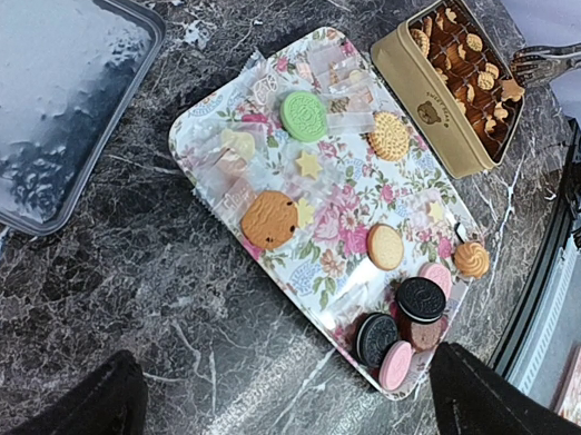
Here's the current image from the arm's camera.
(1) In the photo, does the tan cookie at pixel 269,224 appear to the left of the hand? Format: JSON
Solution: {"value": true}
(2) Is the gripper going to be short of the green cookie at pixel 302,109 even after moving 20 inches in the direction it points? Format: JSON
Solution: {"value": false}
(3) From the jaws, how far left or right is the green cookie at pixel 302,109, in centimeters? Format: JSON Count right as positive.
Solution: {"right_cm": 1.3}
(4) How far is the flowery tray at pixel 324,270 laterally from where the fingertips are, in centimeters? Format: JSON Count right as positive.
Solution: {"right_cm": 3.0}
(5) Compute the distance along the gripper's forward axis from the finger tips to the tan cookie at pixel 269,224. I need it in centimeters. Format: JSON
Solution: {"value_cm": 16.6}
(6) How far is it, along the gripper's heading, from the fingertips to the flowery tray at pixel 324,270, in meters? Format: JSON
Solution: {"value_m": 0.169}
